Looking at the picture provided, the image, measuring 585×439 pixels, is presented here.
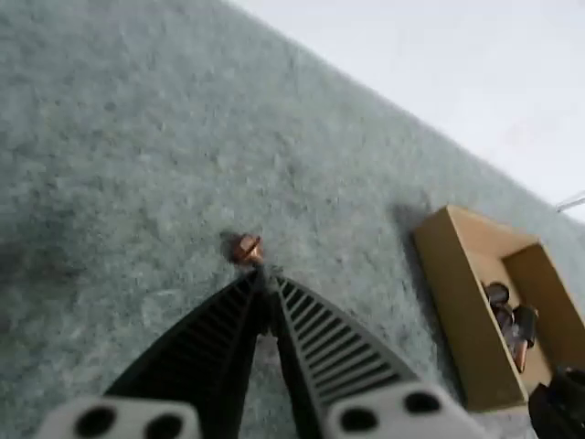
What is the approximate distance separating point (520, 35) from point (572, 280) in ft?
0.957

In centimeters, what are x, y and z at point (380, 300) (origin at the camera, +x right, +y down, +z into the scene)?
(6.0, 5.3, 27.6)

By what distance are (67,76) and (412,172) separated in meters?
0.306

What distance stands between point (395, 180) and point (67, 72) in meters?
0.270

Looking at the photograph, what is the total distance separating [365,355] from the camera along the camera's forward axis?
0.092m

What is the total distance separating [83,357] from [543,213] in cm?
59.7

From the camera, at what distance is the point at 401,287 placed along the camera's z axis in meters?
0.297

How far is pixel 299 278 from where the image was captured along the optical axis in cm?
24.6

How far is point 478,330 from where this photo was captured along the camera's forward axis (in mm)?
280

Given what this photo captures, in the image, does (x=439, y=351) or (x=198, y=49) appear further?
(x=198, y=49)

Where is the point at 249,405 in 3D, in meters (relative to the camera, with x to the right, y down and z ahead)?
(-0.019, 0.084, 0.188)

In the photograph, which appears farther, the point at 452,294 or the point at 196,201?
the point at 452,294

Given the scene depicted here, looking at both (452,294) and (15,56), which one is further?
(452,294)

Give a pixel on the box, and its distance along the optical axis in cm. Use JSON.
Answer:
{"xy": [457, 312], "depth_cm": 29.7}

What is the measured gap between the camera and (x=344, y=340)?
98 millimetres

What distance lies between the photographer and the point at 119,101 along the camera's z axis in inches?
9.58

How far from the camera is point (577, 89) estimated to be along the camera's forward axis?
0.474 m

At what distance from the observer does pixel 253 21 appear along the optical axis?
396mm
